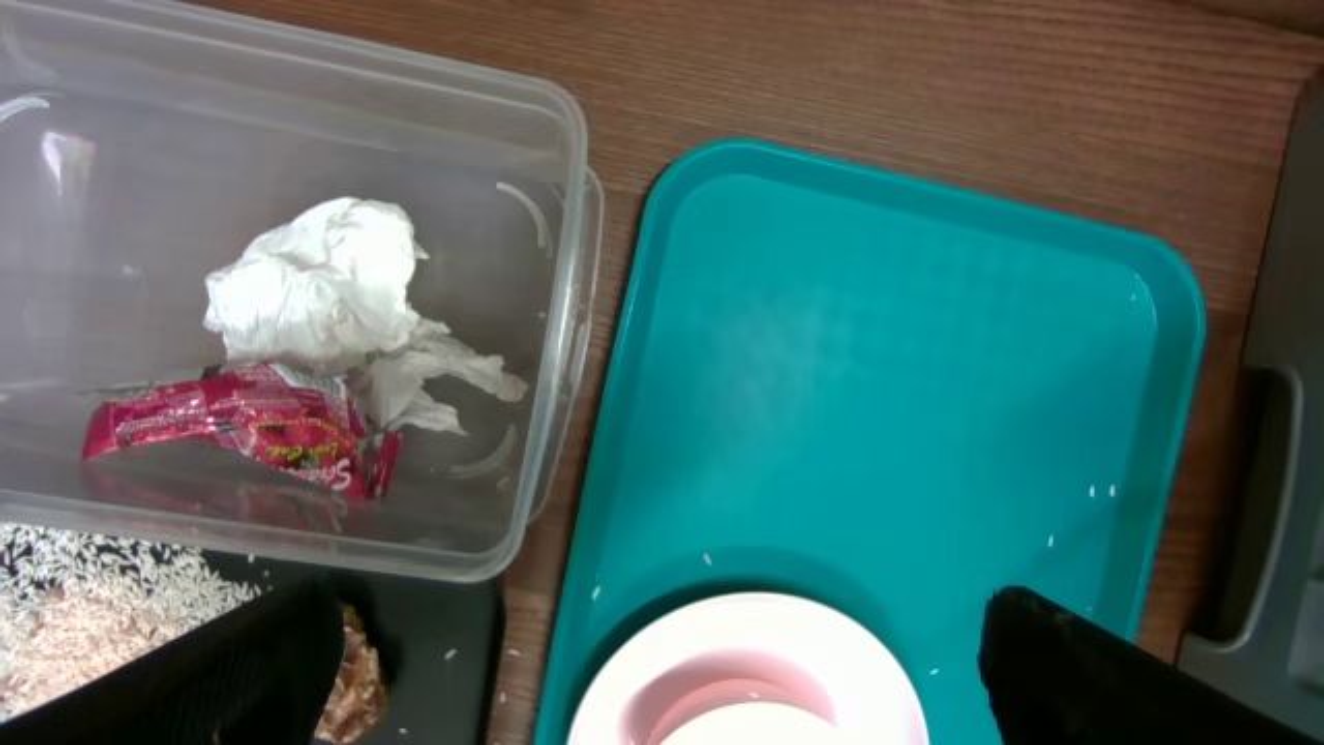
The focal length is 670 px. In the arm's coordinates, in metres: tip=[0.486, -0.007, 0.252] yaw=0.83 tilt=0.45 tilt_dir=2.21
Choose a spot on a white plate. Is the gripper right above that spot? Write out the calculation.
White plate: pixel (751, 644)
Spot straight below the gripper: (615, 433)
Error right in the picture: about 0.072 m
Error up in the picture: about -0.110 m
Picture right, in the arm's axes = (cos(yaw), sin(yaw)) = (cos(0.83), sin(0.83)) = (0.675, 0.738)
Picture up, in the arm's axes = (-sin(yaw), cos(yaw)) = (-0.738, 0.675)
Move = error right * picture right + error up * picture up = 0.072 * (0.675, 0.738) + (-0.110) * (-0.738, 0.675) = (0.130, -0.021) m
Target = tip + move = (0.486, -0.007) + (0.130, -0.021) = (0.616, -0.028) m
Length of the move = sqrt(0.130^2 + (-0.021)^2) = 0.132 m
Lined up (within 0.02 m)? 0.132 >= 0.02, so no
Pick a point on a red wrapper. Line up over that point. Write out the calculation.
Red wrapper: pixel (278, 414)
Spot straight below the gripper: (615, 433)
Error right in the picture: about -0.145 m
Error up in the picture: about 0.012 m
Picture right, in the arm's axes = (cos(yaw), sin(yaw)) = (cos(0.83), sin(0.83)) = (0.675, 0.738)
Picture up, in the arm's axes = (-sin(yaw), cos(yaw)) = (-0.738, 0.675)
Move = error right * picture right + error up * picture up = -0.145 * (0.675, 0.738) + 0.012 * (-0.738, 0.675) = (-0.107, -0.099) m
Target = tip + move = (0.486, -0.007) + (-0.107, -0.099) = (0.379, -0.106) m
Length of the move = sqrt((-0.107)^2 + (-0.099)^2) = 0.146 m
Already lined up (within 0.02 m)? 0.146 >= 0.02, so no
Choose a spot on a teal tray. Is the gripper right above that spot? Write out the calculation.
Teal tray: pixel (907, 352)
Spot straight below the gripper: (615, 433)
Error right in the picture: about 0.154 m
Error up in the picture: about 0.043 m
Picture right, in the arm's axes = (cos(yaw), sin(yaw)) = (cos(0.83), sin(0.83)) = (0.675, 0.738)
Picture up, in the arm's axes = (-sin(yaw), cos(yaw)) = (-0.738, 0.675)
Move = error right * picture right + error up * picture up = 0.154 * (0.675, 0.738) + 0.043 * (-0.738, 0.675) = (0.072, 0.143) m
Target = tip + move = (0.486, -0.007) + (0.072, 0.143) = (0.558, 0.136) m
Length of the move = sqrt(0.072^2 + 0.143^2) = 0.160 m
Lined up (within 0.02 m)? 0.160 >= 0.02, so no
